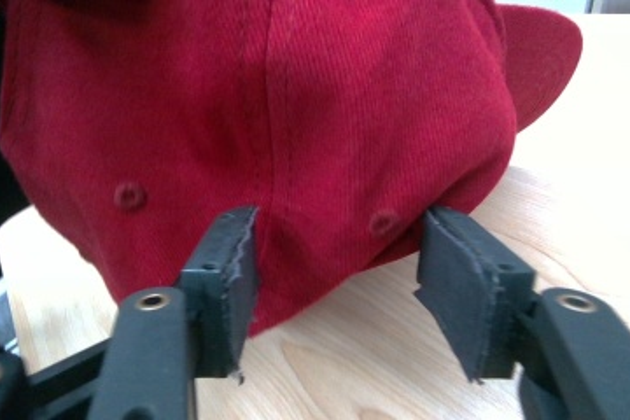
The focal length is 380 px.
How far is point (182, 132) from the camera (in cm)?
10.3
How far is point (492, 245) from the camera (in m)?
0.081
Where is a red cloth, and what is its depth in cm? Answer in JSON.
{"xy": [326, 111], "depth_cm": 9.2}
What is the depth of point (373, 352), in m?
0.191
